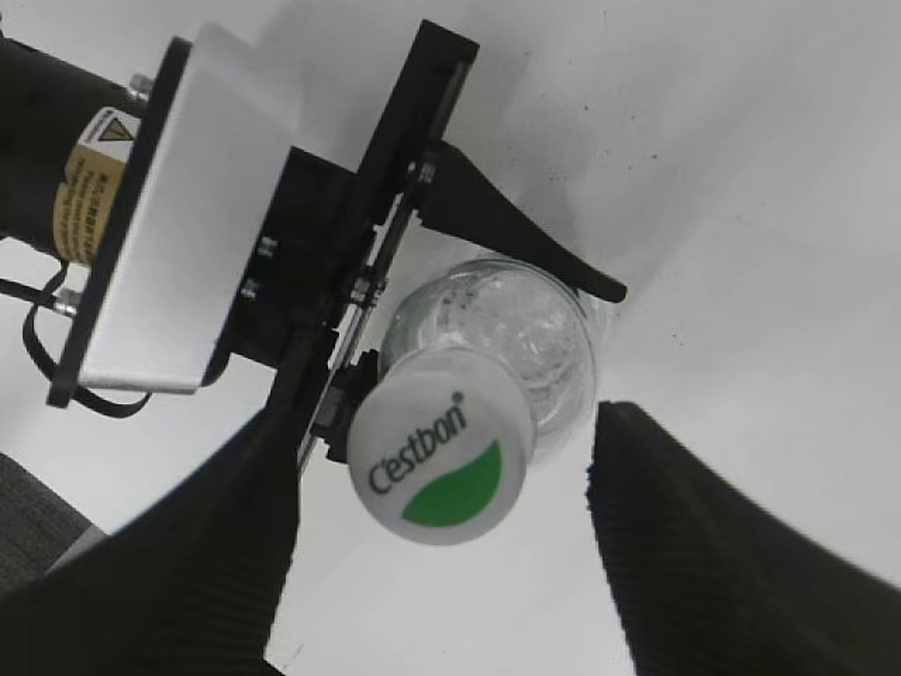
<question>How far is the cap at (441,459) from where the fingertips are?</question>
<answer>16 millimeters.</answer>
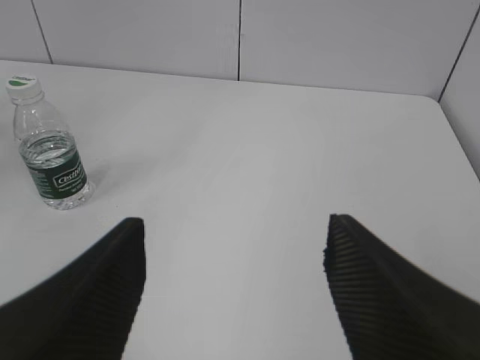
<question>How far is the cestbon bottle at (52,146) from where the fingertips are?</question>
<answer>373 millimeters.</answer>
